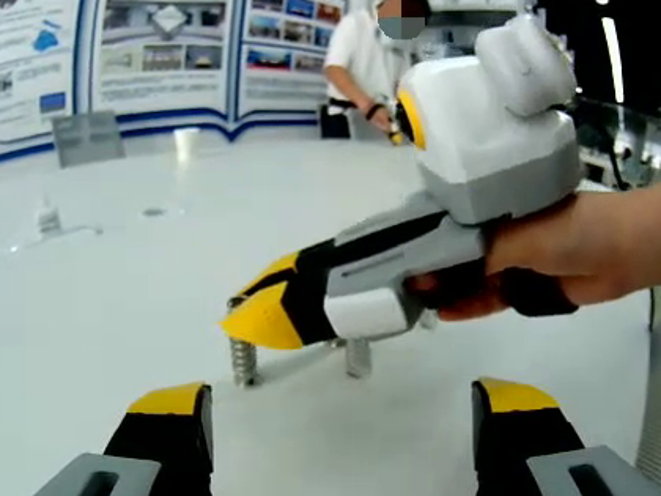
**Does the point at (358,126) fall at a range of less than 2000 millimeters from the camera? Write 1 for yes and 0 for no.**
1

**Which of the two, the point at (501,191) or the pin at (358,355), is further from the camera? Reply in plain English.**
Of the point at (501,191) and the pin at (358,355), the one with the larger depth is the pin at (358,355).

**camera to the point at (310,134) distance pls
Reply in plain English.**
Relative to the camera, the point at (310,134) sits at a depth of 2692 millimeters.

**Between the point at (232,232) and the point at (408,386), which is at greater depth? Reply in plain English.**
Comparing the point at (408,386) and the point at (232,232), the more distant object is the point at (232,232).

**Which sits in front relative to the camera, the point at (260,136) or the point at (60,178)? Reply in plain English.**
Between the point at (260,136) and the point at (60,178), the one closer to the camera is the point at (60,178).

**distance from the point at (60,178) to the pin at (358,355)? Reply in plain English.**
A string stretched from the point at (60,178) to the pin at (358,355) would measure 847 millimeters.

